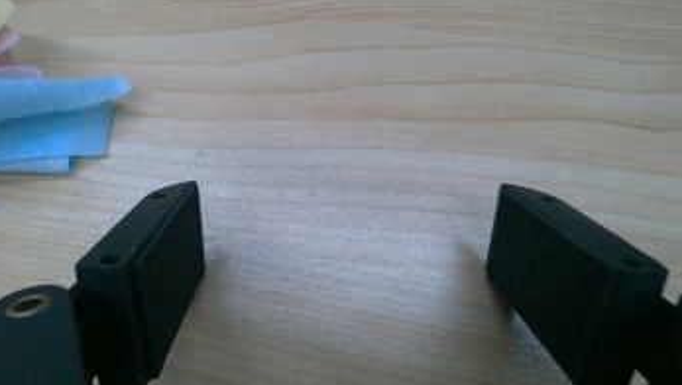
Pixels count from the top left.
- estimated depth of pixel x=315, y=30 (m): 0.14
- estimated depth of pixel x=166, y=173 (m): 0.11
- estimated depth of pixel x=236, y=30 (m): 0.14
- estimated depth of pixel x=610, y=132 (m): 0.13
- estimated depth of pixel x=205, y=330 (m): 0.09
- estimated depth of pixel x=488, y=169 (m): 0.12
